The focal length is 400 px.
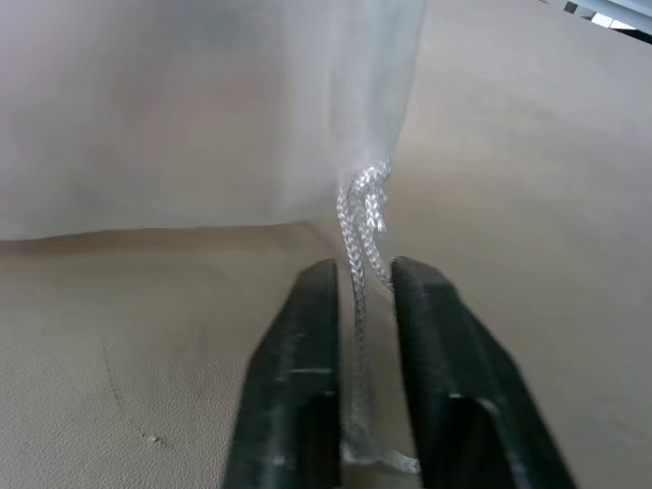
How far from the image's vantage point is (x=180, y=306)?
0.100 m

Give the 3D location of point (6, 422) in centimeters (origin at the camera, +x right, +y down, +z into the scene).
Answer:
(-6.3, 3.5, 7.8)

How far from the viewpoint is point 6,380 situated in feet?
0.267

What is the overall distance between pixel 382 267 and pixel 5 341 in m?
0.089

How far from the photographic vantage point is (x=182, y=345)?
9.4 cm

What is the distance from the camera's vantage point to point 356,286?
0.316 feet

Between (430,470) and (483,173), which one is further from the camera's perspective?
(483,173)

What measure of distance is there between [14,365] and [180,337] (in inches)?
1.43

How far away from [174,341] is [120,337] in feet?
0.042

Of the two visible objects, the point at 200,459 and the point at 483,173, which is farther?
the point at 483,173

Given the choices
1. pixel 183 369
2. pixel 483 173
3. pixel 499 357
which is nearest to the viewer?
pixel 499 357

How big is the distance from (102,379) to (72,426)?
1.1 centimetres

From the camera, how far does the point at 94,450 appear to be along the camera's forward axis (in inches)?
3.04

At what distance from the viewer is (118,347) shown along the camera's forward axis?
0.306 feet

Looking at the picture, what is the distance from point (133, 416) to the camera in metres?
0.087

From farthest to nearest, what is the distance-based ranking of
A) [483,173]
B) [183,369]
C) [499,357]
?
[483,173] → [183,369] → [499,357]

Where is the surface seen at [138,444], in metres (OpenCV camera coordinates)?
(-0.039, 0.041, 0.080)

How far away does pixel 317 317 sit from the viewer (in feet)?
0.236

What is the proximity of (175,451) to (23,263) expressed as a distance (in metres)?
0.061

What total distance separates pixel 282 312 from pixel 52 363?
0.189ft

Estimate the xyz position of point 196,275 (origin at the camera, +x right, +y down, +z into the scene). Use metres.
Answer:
(-0.035, 0.008, 0.104)

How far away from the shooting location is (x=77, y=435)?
79 millimetres

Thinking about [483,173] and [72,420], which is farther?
[483,173]
